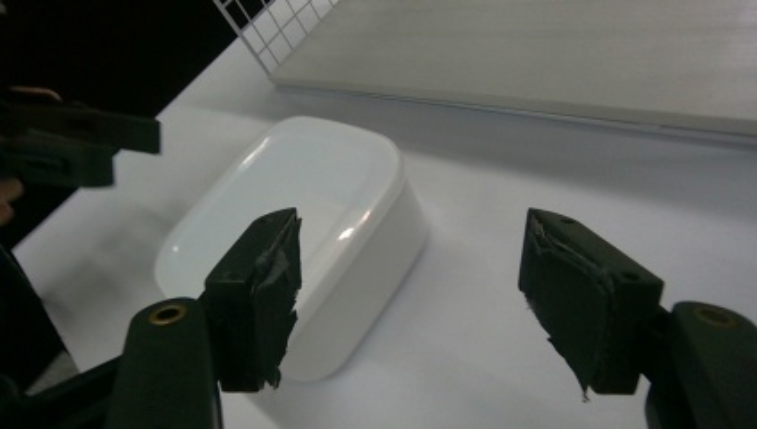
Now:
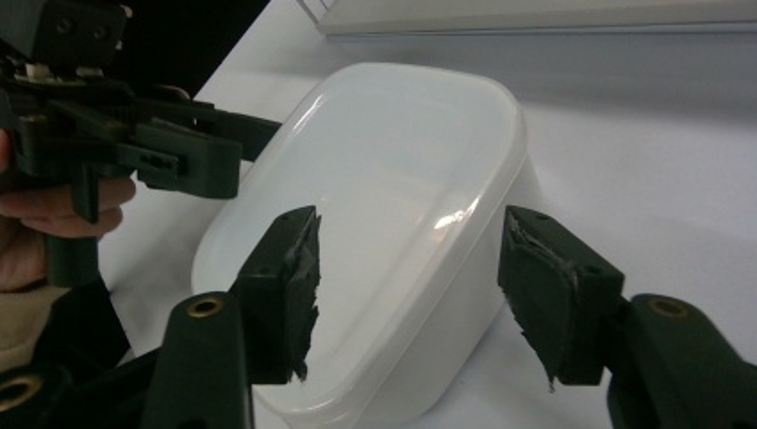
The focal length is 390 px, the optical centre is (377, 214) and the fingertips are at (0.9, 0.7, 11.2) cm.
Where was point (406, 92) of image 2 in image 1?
[330, 140]
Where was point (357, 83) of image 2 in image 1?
[298, 131]
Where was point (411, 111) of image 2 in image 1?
[332, 155]
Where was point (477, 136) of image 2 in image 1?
[371, 174]
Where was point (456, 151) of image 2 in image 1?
[357, 184]
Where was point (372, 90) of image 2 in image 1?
[307, 137]
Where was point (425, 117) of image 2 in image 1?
[341, 159]
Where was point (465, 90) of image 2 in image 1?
[367, 142]
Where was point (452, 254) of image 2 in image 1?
[343, 257]
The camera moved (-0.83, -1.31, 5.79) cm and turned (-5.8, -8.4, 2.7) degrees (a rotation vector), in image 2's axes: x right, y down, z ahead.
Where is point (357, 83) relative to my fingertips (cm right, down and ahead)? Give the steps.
In image 1: (298, 131)
Lens distortion: small, but the parallax is too slight for a reliable depth
Estimated depth ≈ 16.3 cm
Right of the camera = (x - centre x) × depth / focal length = (357 - 377) × 16.3 / 390 = -0.8 cm
Down from the camera = (y - centre y) × depth / focal length = (83 - 214) × 16.3 / 390 = -5.5 cm
Offset = (right, down, depth) - fingertips = (-0.8, -5.5, 16.3) - (0.9, 0.7, 11.2) = (-1.7, -6.2, 5.1) cm
Would the fingertips close on that exact spot? no
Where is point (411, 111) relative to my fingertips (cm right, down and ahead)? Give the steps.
In image 1: (332, 155)
Lens distortion: small
With the camera's turn undone = (332, 155) rotated by (5.8, 8.4, -2.7) degrees = (385, 115)
Parallax in x = 385 - 411 = -26 px
Pixels from centre = 385 - 377 = 8 px
Depth = (focal length × move right - pixels from centre × move ahead) / parallax = (390 × (-0.83) - 8 × 5.79) / (-26) = (-323.7 - 46.32) / (-26) = -370.02 / (-26) = 14.2 cm
Right of the camera = (x - centre x) × depth / focal length = (411 - 377) × 14.2 / 390 = 1.2 cm
Down from the camera = (y - centre y) × depth / focal length = (111 - 214) × 14.2 / 390 = -3.8 cm
Offset = (right, down, depth) - fingertips = (1.2, -3.8, 14.2) - (0.9, 0.7, 11.2) = (0.3, -4.5, 3.0) cm
Would the fingertips close on that exact spot? no
